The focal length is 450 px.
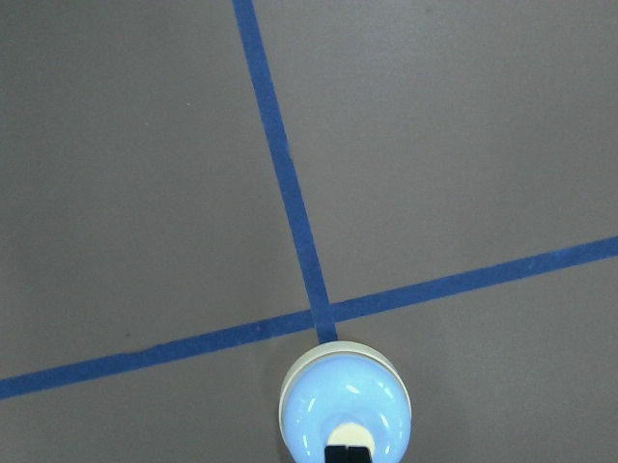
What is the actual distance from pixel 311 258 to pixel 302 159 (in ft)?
0.163

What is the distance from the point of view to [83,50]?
0.221 meters

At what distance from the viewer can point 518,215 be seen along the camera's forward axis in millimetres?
224

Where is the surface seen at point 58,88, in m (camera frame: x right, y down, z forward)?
(-0.125, -0.071, 0.222)

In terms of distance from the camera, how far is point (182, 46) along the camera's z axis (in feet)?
0.726

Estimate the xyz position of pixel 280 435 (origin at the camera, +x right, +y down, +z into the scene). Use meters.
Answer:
(-0.015, 0.104, 0.226)

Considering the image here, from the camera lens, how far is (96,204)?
0.223m

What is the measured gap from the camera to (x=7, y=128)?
0.728ft

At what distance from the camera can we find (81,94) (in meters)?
0.222

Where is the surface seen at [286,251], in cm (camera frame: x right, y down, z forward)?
(-1.1, 1.1, 22.4)

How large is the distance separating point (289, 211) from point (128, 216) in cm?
8.0

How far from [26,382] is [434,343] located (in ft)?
0.679

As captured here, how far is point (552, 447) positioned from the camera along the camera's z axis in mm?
227

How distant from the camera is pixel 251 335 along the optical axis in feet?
0.736

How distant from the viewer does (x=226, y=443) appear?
22.5 centimetres

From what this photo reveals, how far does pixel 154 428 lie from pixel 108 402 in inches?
1.04

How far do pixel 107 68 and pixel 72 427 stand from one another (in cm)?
18.2

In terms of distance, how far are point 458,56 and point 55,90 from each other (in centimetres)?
20.1
